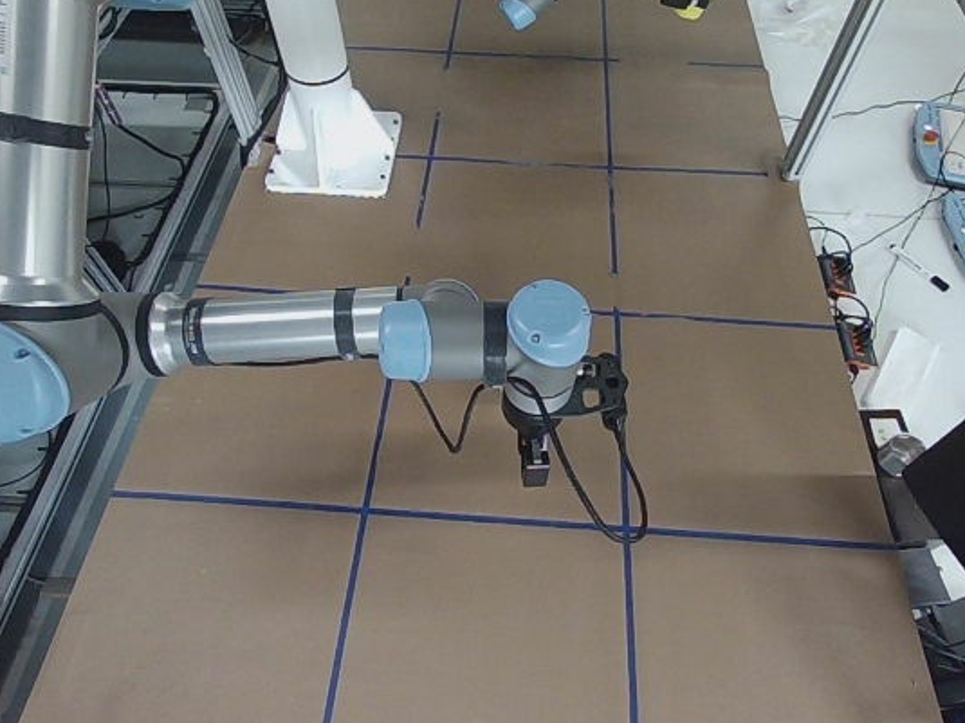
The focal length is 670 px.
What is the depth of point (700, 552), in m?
0.987
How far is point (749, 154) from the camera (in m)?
1.499
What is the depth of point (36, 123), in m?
0.551
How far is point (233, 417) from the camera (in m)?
1.115
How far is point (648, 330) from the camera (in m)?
1.219
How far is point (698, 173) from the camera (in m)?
1.455
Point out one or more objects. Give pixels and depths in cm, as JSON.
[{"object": "orange black connector block", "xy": [854, 321], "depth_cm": 129.4}, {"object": "clear plastic bag", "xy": [789, 9], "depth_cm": 196.0}, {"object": "metal cup", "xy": [899, 449], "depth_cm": 109.8}]
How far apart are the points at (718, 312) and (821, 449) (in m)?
0.299
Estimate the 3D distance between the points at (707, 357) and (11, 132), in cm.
102.9
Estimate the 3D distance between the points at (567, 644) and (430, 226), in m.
0.815
